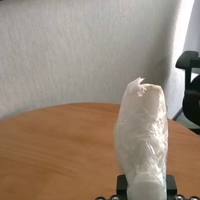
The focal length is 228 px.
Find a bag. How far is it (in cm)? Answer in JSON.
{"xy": [143, 134], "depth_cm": 16.8}
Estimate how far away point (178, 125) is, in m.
0.492
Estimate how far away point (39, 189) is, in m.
0.370
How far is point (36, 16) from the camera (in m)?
0.525
